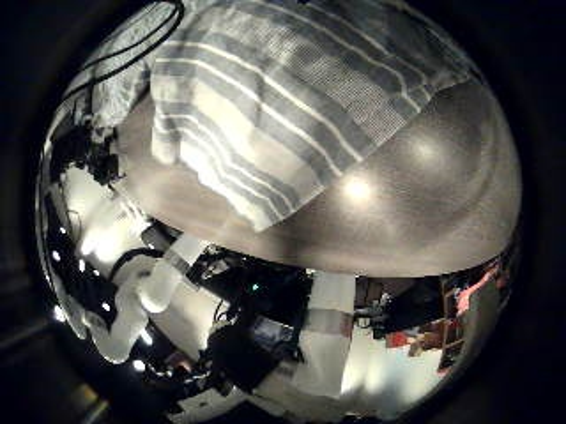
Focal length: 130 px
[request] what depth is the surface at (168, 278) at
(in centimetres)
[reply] 29 cm
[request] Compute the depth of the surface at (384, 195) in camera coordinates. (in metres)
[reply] 0.08 m
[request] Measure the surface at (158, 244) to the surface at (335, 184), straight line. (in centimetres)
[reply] 187 cm
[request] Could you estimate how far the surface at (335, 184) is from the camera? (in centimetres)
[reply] 9 cm
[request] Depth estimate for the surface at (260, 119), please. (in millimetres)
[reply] 74 mm
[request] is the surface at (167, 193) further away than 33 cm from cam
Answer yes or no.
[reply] No
